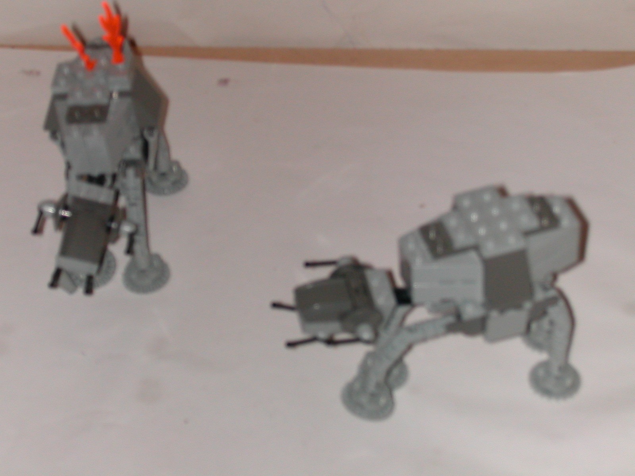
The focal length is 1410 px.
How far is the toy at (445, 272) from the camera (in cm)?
52.6
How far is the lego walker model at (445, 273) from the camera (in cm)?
52.6
